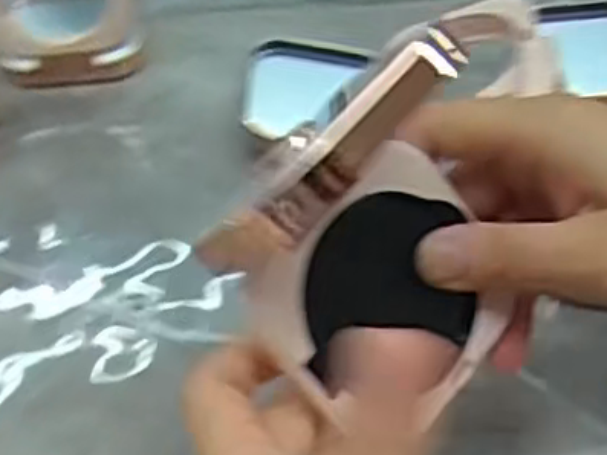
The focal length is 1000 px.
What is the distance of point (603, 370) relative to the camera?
1.347 feet

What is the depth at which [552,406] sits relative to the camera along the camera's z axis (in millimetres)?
401

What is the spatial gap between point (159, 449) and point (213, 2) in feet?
0.938

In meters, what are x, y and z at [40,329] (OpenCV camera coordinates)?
(-0.112, 0.043, 0.428)

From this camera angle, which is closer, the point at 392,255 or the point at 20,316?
the point at 392,255

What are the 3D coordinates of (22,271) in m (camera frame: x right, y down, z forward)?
(-0.126, 0.020, 0.450)

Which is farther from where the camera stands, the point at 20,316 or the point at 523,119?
the point at 20,316

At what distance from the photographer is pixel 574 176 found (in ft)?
0.964

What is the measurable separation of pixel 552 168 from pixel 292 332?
0.296 ft

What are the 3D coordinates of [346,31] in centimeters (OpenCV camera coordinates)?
(2.4, -11.2, 57.5)

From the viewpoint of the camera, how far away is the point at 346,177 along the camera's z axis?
0.237 metres

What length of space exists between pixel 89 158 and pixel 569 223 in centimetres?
29.3

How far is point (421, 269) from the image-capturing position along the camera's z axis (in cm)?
30.1

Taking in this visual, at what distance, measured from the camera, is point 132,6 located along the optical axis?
0.562 meters

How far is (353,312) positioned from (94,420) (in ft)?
0.443

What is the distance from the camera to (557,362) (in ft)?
1.356

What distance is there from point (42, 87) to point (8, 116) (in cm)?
2.4

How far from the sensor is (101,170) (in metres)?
0.514

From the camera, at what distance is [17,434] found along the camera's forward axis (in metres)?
0.396

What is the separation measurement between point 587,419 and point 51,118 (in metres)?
0.308
